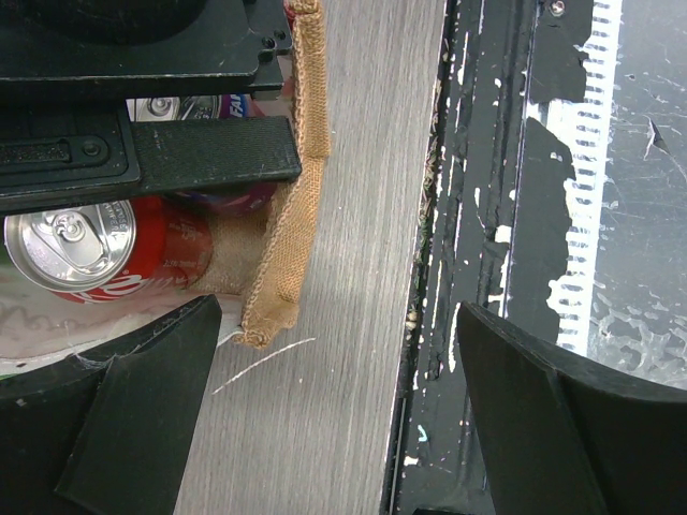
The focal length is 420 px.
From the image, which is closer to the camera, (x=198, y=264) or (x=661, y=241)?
(x=198, y=264)

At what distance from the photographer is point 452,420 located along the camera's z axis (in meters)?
0.301

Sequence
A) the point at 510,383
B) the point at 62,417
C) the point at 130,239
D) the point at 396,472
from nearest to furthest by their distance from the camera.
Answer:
the point at 62,417 < the point at 510,383 < the point at 130,239 < the point at 396,472

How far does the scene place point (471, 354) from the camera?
0.133 meters

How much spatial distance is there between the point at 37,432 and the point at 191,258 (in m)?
0.181

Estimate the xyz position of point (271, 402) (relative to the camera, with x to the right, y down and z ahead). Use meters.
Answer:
(-0.051, 0.100, 0.292)

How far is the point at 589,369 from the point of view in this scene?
3.39 inches

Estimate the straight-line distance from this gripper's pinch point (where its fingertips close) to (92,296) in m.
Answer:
0.112

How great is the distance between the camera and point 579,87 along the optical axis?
316mm

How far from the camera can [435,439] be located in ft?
0.983

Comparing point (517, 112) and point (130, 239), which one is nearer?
point (130, 239)

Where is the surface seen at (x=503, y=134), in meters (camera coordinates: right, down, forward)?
(0.120, -0.093, 0.312)

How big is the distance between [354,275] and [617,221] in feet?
0.667

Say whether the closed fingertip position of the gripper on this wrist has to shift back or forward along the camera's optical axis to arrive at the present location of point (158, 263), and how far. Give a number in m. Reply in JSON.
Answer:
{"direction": "forward", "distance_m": 0.042}

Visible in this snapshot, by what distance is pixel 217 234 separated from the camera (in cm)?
29.2

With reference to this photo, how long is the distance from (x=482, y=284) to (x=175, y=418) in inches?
9.62

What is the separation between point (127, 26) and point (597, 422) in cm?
12.5

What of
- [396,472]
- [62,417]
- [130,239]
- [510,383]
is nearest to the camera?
[62,417]

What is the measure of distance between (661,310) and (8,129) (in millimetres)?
392

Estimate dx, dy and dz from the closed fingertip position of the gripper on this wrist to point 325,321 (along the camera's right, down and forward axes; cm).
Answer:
(-1.1, 2.7, 14.8)

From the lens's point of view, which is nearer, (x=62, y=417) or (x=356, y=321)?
(x=62, y=417)

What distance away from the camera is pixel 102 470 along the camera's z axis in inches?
3.12

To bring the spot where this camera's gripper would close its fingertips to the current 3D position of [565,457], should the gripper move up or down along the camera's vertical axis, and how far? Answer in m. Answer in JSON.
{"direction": "down", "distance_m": 0.020}

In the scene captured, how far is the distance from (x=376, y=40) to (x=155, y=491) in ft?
1.013

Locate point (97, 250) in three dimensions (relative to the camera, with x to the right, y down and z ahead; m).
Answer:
(-0.104, -0.004, 0.176)

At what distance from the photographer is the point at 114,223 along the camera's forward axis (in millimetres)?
176

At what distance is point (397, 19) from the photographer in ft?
1.017
